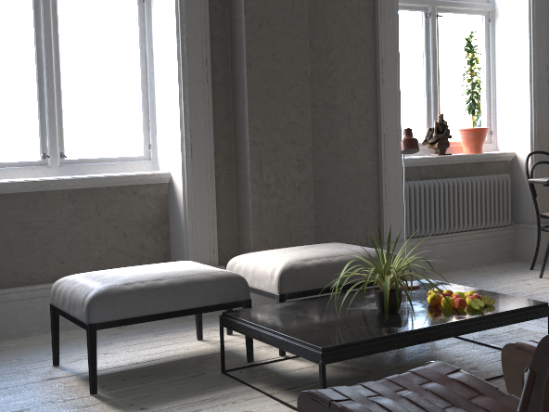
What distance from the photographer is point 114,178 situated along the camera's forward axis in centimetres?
497

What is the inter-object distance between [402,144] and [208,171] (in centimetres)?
143

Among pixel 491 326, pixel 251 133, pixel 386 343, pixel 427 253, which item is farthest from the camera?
pixel 427 253

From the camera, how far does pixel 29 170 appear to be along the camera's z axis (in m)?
4.90

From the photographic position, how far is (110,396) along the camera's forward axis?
3630 mm

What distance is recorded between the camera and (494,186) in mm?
6592

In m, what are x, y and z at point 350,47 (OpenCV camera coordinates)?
(0.52, -1.09, 5.62)

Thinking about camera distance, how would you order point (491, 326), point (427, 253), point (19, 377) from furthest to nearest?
point (427, 253)
point (19, 377)
point (491, 326)

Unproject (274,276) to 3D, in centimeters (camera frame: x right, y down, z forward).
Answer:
(0, 35, 418)

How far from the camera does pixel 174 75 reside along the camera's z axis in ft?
16.4

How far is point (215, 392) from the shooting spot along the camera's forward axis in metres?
3.63

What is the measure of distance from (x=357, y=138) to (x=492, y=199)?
1.52 metres

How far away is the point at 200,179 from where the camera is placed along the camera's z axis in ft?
16.6

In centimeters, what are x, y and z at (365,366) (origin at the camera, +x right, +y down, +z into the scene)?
(44, 77, 394)

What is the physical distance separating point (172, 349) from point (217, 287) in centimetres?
63

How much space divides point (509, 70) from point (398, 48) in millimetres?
1401

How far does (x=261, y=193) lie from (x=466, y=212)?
2082 mm

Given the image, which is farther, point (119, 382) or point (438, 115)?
point (438, 115)

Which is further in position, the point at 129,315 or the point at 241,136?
the point at 241,136

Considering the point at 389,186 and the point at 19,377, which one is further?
the point at 389,186

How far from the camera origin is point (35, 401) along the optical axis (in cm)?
359

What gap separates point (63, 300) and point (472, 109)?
390 centimetres

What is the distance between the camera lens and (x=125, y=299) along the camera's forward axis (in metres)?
3.72
